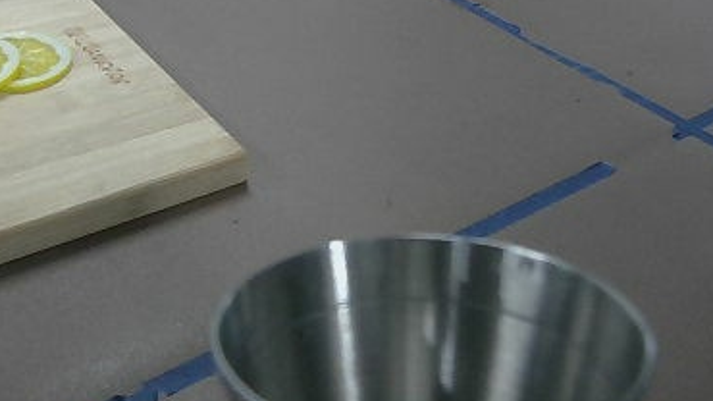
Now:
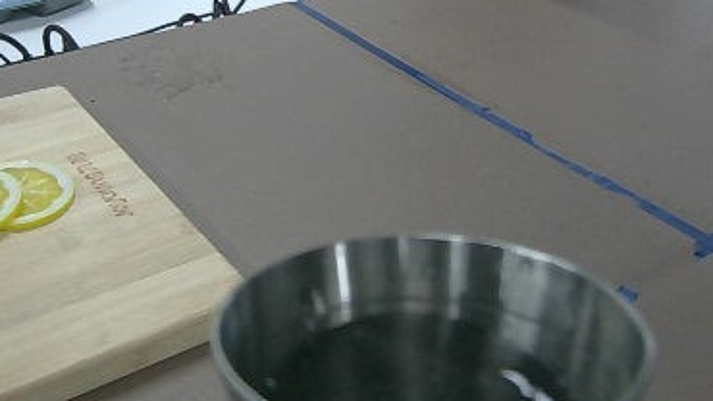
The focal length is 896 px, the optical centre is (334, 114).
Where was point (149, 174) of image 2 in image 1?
[144, 52]
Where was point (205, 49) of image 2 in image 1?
out of view
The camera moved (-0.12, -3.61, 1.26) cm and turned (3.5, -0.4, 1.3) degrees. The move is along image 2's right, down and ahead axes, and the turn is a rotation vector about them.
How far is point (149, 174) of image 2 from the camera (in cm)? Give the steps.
In image 1: (144, 52)
Lens distortion: small
Corrected for the turn = (144, 52) rotated by (-3.5, 0.4, -1.3) degrees = (150, 111)
Parallax in y = 111 - 174 = -63 px
Pixels from centre = 111 - 114 = -3 px
Depth = (focal length × move down - pixels from centre × move ahead) / parallax = (896 × (-3.61) - (-3) × 1.26) / (-63) = (-3234.56 - (-3.78)) / (-63) = -3230.78 / (-63) = 51.3 cm
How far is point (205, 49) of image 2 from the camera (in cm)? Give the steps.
In image 1: out of view, so can't triangulate
Depth by eye ≈ 66.9 cm
